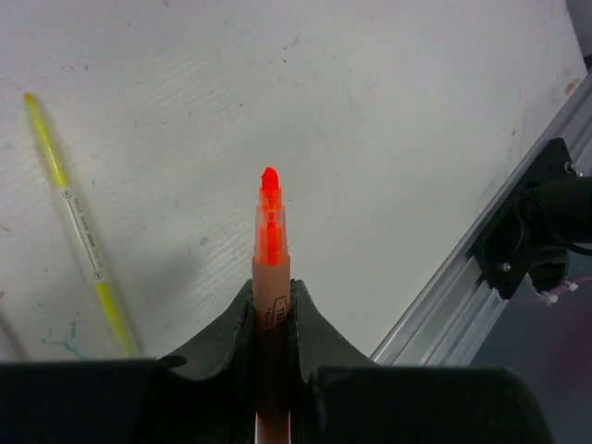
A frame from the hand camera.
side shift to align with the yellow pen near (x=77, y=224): left 10.2 cm
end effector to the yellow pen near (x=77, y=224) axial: 3.7 cm
